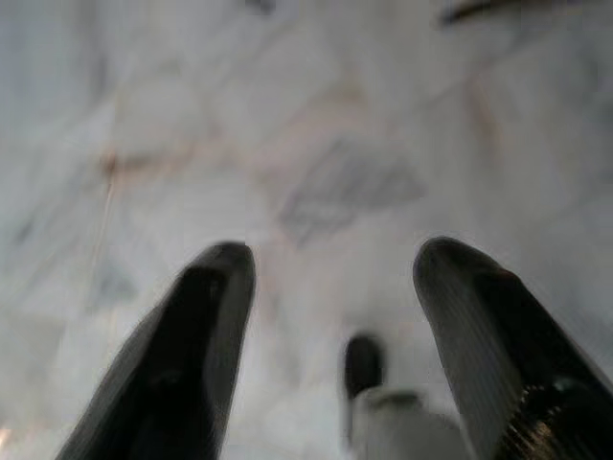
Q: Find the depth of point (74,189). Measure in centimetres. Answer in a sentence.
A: Along the camera's viewing axis, point (74,189) is 80.9 cm out.
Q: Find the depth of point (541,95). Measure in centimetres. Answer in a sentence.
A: Along the camera's viewing axis, point (541,95) is 81.8 cm out.
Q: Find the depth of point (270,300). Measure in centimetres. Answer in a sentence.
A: Along the camera's viewing axis, point (270,300) is 69.8 cm out.
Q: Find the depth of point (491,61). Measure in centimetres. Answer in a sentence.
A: Along the camera's viewing axis, point (491,61) is 82.4 cm out.
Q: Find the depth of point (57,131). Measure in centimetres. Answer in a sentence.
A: Along the camera's viewing axis, point (57,131) is 83.5 cm out.
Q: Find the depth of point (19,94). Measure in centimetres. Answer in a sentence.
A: Along the camera's viewing axis, point (19,94) is 85.9 cm out.
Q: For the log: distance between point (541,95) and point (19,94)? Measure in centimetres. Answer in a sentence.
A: Between point (541,95) and point (19,94), the distance is 113.3 cm.
